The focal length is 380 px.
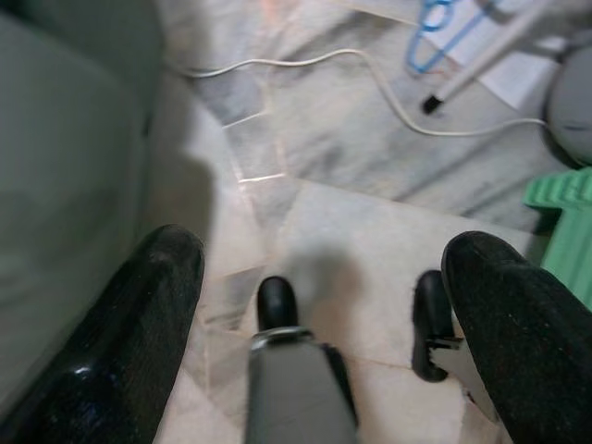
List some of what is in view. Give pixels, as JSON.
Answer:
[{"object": "white cable", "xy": [293, 63]}]

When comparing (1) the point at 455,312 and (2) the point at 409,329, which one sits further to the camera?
(2) the point at 409,329

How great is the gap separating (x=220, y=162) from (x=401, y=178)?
328mm

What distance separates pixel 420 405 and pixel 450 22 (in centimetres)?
69.7

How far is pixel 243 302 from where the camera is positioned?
0.668 metres

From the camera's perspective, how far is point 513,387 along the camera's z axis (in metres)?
0.073

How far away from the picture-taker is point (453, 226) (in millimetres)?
690

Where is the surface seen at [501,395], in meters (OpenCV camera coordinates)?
(0.041, 0.035, 0.076)

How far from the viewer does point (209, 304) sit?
2.181 ft

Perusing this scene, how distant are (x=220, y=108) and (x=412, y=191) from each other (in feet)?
1.232

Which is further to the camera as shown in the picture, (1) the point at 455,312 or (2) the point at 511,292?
(1) the point at 455,312

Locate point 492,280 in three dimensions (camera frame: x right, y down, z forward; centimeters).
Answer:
(4.0, 1.2, 7.8)

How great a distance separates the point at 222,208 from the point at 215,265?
0.101m

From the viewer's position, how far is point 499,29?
2.240 feet

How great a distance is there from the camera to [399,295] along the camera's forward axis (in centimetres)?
68.1

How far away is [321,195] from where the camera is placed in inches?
26.66

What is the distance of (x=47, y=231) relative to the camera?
254mm

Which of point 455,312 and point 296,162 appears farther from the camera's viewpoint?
point 296,162
